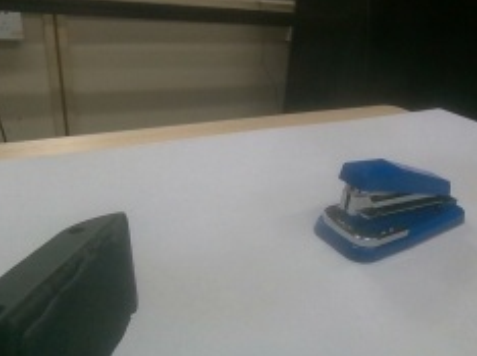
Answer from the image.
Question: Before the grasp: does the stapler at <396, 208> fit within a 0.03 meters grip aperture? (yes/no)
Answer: No.

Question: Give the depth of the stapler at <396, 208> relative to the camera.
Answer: Depth: 33 centimeters.

